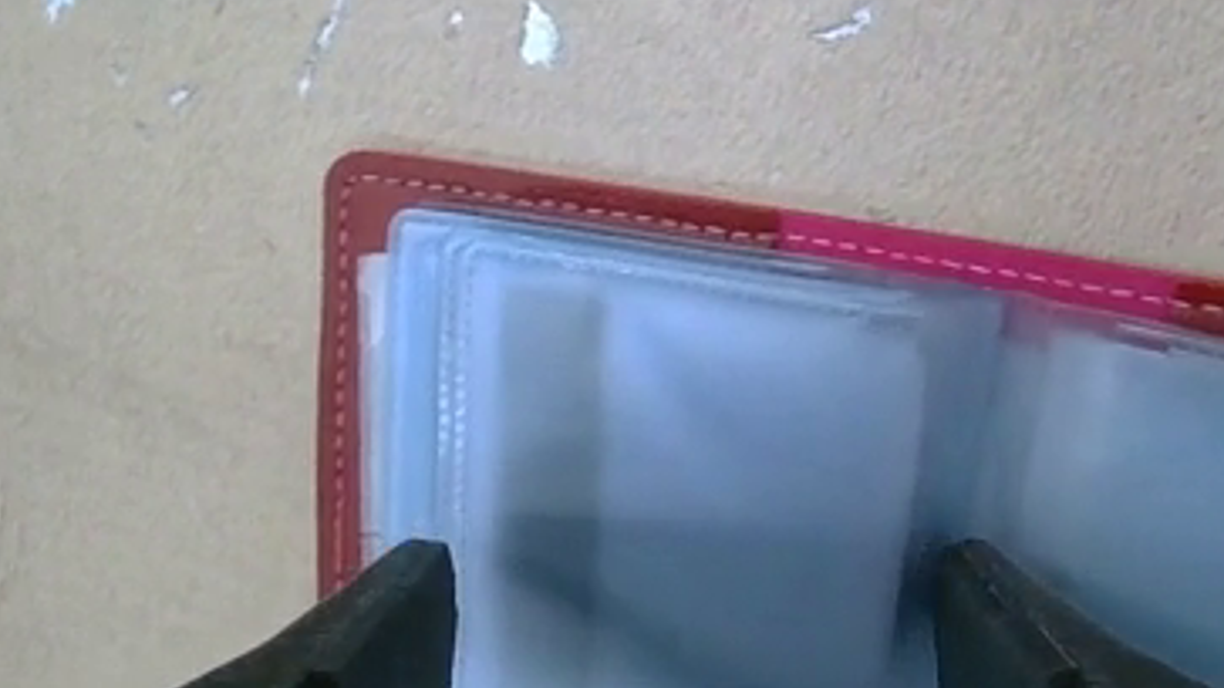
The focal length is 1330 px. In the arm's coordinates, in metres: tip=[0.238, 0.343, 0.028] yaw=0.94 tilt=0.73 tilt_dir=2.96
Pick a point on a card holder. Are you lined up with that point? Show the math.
Card holder: pixel (692, 460)
Where the gripper would land if lowered vertically: (693, 570)
Error right in the image ≈ 0.000 m
Error up in the image ≈ 0.014 m
Image right, in the arm's axes = (cos(yaw), sin(yaw)) = (cos(0.94), sin(0.94)) = (0.590, 0.808)
Image up, in the arm's axes = (-sin(yaw), cos(yaw)) = (-0.808, 0.590)
Move = error right × image right + error up × image up = 0.000 × (0.590, 0.808) + 0.014 × (-0.808, 0.590) = (-0.011, 0.008) m
New position = tip + move = (0.238, 0.343) + (-0.011, 0.008) = (0.227, 0.351) m
Distance to move = √((-0.011)² + 0.008²) = 0.014 m
Lined up (within 0.02 m)? 0.014 < 0.02, so yes
